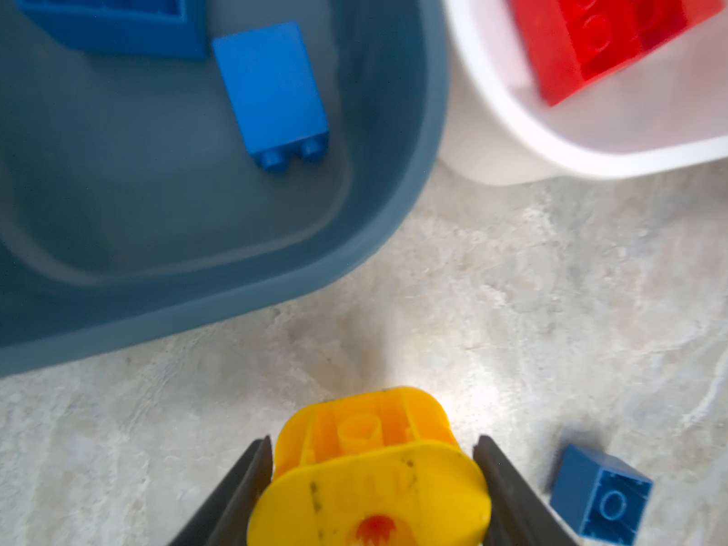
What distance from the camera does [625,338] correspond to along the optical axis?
0.161m

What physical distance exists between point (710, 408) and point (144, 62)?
32.3 cm

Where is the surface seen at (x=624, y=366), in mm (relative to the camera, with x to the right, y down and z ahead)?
(141, 47, 161)

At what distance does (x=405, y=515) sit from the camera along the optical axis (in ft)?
0.247

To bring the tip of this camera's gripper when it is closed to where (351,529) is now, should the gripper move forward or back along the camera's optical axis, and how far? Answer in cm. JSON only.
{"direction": "back", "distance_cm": 1.8}

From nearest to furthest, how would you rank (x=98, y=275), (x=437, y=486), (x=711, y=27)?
(x=437, y=486) → (x=98, y=275) → (x=711, y=27)

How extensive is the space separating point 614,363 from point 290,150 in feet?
0.622

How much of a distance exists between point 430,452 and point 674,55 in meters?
0.213

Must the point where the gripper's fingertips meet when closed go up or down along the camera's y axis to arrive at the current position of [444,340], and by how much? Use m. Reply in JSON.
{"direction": "up", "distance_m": 0.022}

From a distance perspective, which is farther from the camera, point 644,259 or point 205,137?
point 644,259

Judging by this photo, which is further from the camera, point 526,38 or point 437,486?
point 526,38

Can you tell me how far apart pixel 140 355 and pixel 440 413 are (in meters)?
0.122

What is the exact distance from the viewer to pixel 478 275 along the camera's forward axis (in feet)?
0.484

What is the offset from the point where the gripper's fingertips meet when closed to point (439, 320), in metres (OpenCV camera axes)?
(0.035, -0.032, 0.053)

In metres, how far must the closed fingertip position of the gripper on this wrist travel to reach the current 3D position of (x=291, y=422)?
0.027

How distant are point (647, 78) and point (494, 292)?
12.7 centimetres

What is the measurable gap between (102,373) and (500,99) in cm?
16.9

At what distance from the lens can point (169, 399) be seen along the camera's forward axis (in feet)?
0.428

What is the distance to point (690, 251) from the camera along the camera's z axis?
164 mm

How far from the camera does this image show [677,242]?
16.3 centimetres

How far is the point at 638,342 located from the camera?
162 millimetres

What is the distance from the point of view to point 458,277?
14.6 cm

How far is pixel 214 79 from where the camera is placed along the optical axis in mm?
125

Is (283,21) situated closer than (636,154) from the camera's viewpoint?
No

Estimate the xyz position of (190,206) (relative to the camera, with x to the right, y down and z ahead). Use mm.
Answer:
(-70, -25, 126)

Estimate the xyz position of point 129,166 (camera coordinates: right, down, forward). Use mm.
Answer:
(-91, -39, 122)

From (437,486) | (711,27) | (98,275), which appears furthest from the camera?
(711,27)
